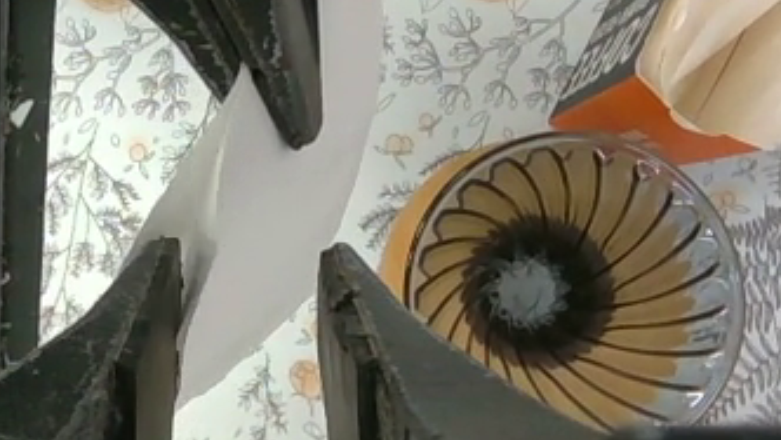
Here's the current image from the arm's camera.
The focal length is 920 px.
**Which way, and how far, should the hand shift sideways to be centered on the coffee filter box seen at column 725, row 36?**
Right 18.0 cm.

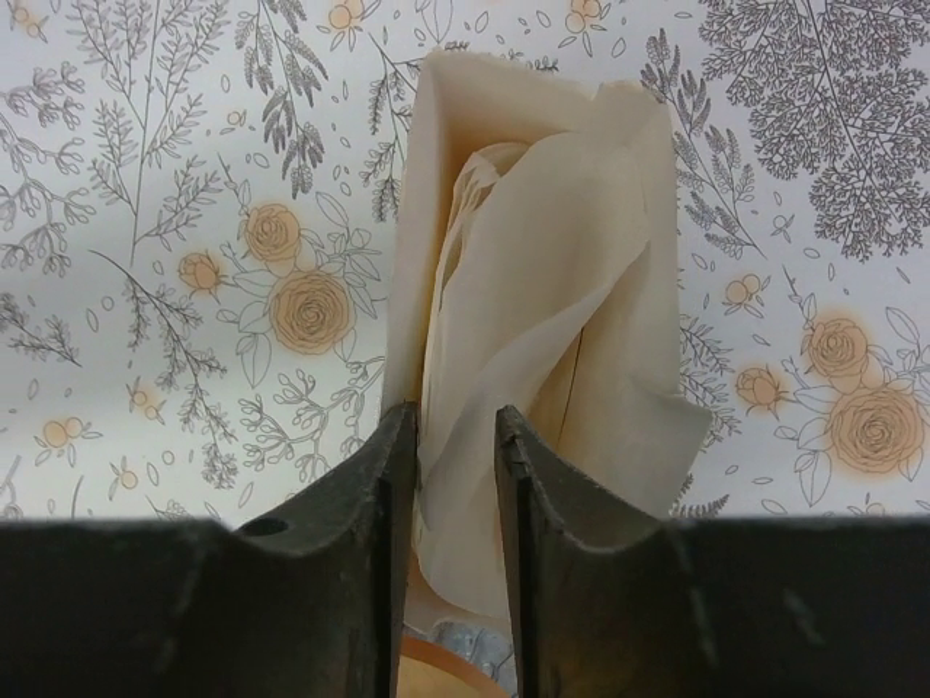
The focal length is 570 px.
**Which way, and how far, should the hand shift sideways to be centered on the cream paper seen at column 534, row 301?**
Right 2.1 cm.

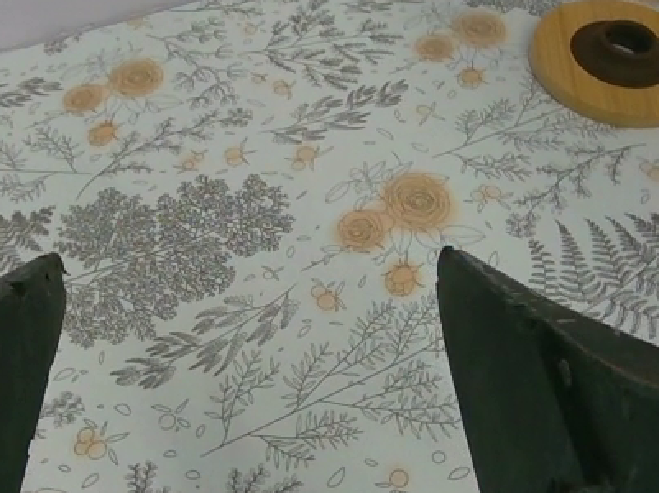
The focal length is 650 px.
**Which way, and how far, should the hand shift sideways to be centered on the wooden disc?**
Right 25.9 cm.

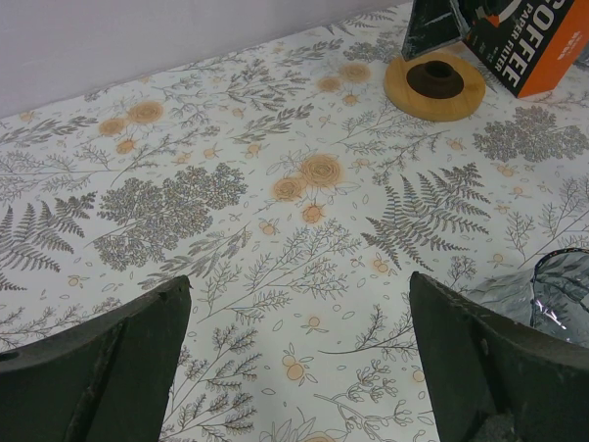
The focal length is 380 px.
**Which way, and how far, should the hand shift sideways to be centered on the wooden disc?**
Right 14.4 cm.

